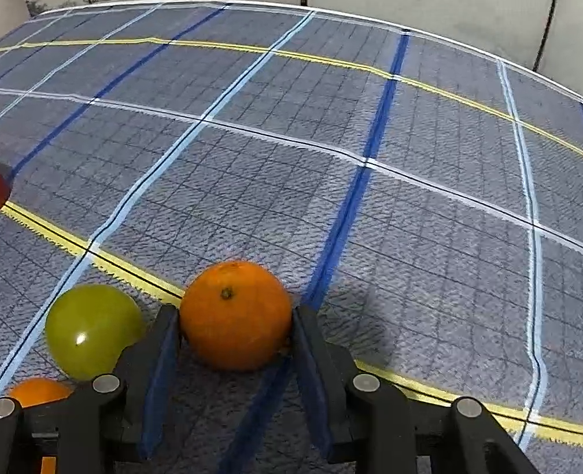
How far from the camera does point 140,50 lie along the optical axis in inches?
11.11

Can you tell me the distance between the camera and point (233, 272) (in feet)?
0.37

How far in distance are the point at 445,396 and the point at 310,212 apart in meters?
0.10

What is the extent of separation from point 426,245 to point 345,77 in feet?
0.49

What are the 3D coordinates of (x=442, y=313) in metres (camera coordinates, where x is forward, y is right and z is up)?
(0.136, 0.063, -0.031)

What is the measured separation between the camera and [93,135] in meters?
0.20

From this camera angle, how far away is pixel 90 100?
0.754 ft

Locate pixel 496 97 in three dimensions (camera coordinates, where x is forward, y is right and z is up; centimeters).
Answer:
(24.4, 17.5, 11.0)

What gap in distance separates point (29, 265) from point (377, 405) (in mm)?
165

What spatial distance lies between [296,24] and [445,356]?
12.66 inches

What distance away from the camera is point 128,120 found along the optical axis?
21.1 cm

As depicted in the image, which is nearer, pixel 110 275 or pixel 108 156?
pixel 110 275

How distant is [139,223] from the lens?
0.16m

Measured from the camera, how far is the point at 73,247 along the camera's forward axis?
0.489 ft

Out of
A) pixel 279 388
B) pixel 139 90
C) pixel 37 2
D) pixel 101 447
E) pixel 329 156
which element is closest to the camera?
pixel 101 447

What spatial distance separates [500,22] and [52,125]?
0.72 metres

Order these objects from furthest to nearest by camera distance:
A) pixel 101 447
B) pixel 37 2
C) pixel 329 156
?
pixel 37 2
pixel 329 156
pixel 101 447

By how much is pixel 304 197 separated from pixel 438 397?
0.11 m

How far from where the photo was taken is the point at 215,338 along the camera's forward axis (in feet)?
0.34

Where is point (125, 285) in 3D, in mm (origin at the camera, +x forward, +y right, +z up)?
(139, -70, -21)

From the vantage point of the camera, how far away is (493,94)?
0.807 feet

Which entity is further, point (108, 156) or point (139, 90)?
point (139, 90)

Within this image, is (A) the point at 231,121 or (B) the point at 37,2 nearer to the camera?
(A) the point at 231,121
